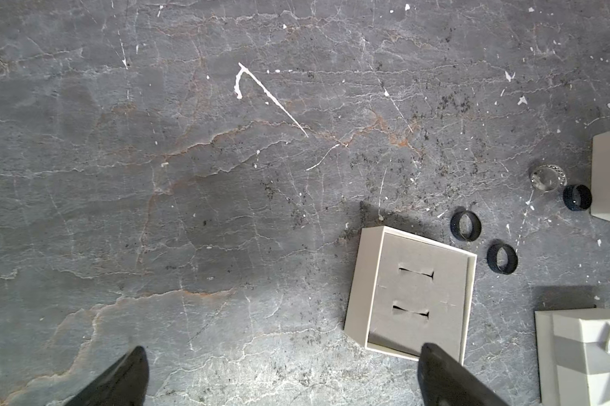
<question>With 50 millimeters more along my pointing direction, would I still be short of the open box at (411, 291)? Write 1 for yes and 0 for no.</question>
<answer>1</answer>
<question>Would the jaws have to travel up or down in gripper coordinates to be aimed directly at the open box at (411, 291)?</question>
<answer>down</answer>
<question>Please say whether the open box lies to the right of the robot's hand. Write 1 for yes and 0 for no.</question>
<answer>1</answer>
